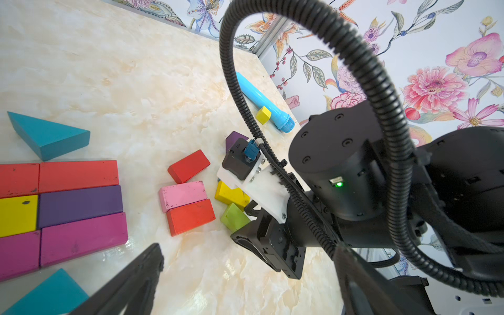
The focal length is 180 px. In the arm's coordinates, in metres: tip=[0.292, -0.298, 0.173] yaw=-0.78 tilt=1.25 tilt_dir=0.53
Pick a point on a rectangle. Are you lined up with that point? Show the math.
Rectangle: at (72, 240)
Where the gripper would land, going straight down: (158, 282)
Offset right in the image ~ -0.087 m
Offset up in the image ~ 0.024 m
Image right, in the arm's axes = (cos(yaw), sin(yaw)) = (cos(-0.78), sin(-0.78)) = (0.711, -0.703)
Image up, in the arm's axes = (-sin(yaw), cos(yaw)) = (0.703, 0.711)
Move = offset right * image right + offset up * image up = -0.087 * (0.711, -0.703) + 0.024 * (0.703, 0.711) = (-0.045, 0.078) m
Goal = tip + move = (0.292, -0.298) + (-0.045, 0.078) = (0.247, -0.220) m
Distance to move = sqrt((-0.045)**2 + 0.078**2) = 0.090 m
Lined up (within 0.02 m)? 0.090 >= 0.02, so no
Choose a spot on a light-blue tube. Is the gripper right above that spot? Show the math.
Light-blue tube: at (284, 122)
Where the gripper would land, going straight down: (158, 282)
Offset right in the image ~ 0.219 m
Offset up in the image ~ 0.359 m
Image right, in the arm's axes = (cos(yaw), sin(yaw)) = (cos(-0.78), sin(-0.78)) = (0.711, -0.703)
Image up, in the arm's axes = (-sin(yaw), cos(yaw)) = (0.703, 0.711)
Move = offset right * image right + offset up * image up = 0.219 * (0.711, -0.703) + 0.359 * (0.703, 0.711) = (0.408, 0.101) m
Goal = tip + move = (0.292, -0.298) + (0.408, 0.101) = (0.700, -0.197) m
Distance to move = sqrt(0.408**2 + 0.101**2) = 0.420 m
Lined up (within 0.02 m)? 0.420 >= 0.02, so no
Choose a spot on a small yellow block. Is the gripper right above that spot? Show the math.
Small yellow block: at (226, 195)
Where the gripper would land, going straight down: (158, 282)
Offset right in the image ~ 0.066 m
Offset up in the image ~ 0.112 m
Image right, in the arm's axes = (cos(yaw), sin(yaw)) = (cos(-0.78), sin(-0.78)) = (0.711, -0.703)
Image up, in the arm's axes = (-sin(yaw), cos(yaw)) = (0.703, 0.711)
Move = offset right * image right + offset up * image up = 0.066 * (0.711, -0.703) + 0.112 * (0.703, 0.711) = (0.126, 0.033) m
Goal = tip + move = (0.292, -0.298) + (0.126, 0.033) = (0.418, -0.265) m
Distance to move = sqrt(0.126**2 + 0.033**2) = 0.130 m
Lined up (within 0.02 m)? 0.130 >= 0.02, so no
